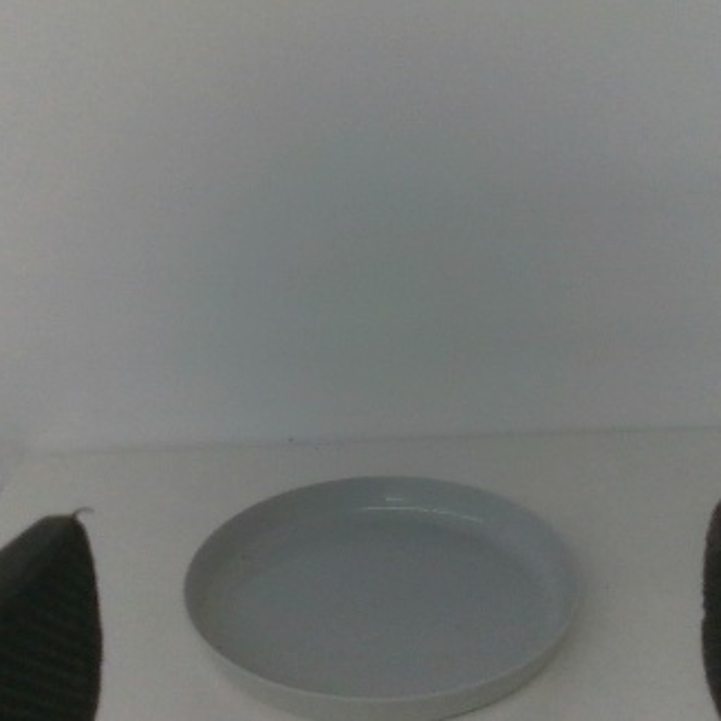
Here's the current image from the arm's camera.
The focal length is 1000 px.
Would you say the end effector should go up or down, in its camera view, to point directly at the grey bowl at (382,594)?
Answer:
down
